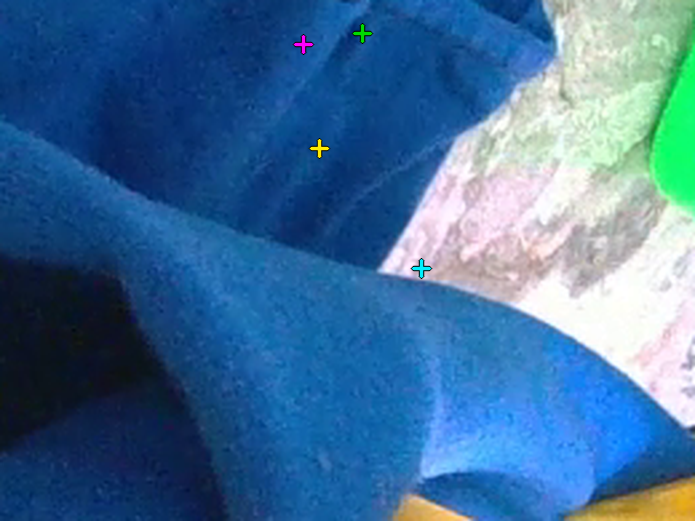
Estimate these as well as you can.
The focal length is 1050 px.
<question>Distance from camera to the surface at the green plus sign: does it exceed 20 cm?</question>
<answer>yes</answer>
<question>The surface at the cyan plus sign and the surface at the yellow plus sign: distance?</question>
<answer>10.9 cm</answer>
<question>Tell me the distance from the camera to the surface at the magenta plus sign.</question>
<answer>21.9 cm</answer>
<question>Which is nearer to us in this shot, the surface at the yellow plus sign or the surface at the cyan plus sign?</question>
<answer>the surface at the yellow plus sign</answer>
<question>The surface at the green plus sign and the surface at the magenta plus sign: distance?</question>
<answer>3.3 cm</answer>
